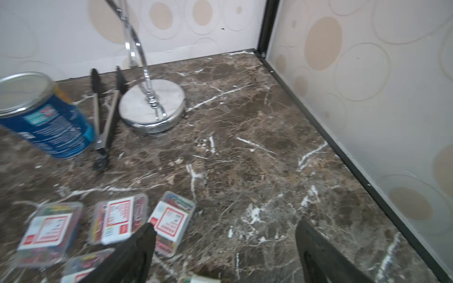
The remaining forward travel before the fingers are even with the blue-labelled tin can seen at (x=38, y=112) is 15.1 cm.
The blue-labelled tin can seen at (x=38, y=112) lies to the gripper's left.
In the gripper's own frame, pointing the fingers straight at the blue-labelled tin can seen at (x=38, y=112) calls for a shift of 26.6 cm to the left and 2.1 cm up.
